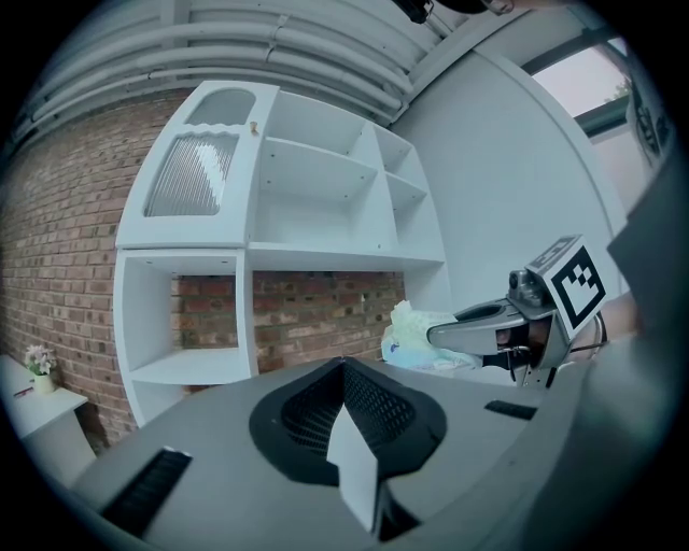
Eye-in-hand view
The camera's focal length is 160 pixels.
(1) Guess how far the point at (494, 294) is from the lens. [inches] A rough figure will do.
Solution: 25 inches
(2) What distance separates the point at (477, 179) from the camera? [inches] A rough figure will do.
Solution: 26 inches
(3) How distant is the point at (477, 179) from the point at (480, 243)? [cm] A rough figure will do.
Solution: 36 centimeters
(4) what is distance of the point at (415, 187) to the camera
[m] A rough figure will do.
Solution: 0.61 meters
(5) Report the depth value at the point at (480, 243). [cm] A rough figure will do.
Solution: 68 centimeters
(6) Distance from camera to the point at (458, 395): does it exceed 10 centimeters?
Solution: no
